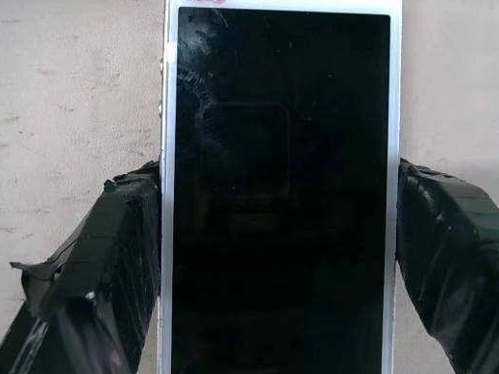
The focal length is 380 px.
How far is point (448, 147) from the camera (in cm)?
10.7
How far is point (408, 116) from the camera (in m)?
0.106
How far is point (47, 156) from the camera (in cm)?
10.1
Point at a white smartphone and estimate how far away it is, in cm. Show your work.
Pixel: (282, 51)
Opposite edges: (162, 158), (398, 164)
Span in the image = sqrt((398 - 162)^2 + (164 - 158)^2) = 236 px
True span ≈ 5.6 cm
Depth = focal length * true span / span in the image = 380 * 5.6 / 236 = 9.0 cm
